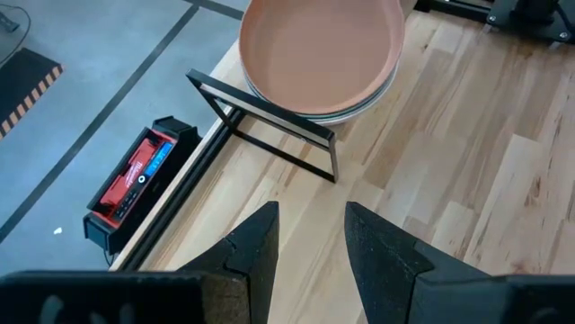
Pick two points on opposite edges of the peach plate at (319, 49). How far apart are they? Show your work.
Physical size ≈ 17.7 cm
Opposite edges: (241, 62), (398, 62)
Apparent size = 398 − 241 = 157 px
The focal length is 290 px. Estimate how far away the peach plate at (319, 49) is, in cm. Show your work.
Distance from the camera = focal length × physical size / apparent size = 290 × 17.7 / 157 = 32.7 cm
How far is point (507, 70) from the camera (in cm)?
49.5
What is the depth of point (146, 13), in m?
1.99
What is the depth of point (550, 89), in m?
0.47
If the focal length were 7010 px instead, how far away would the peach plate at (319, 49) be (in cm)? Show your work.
Distance from the camera = focal length × physical size / apparent size = 7010 × 17.7 / 157 = 790.3 cm
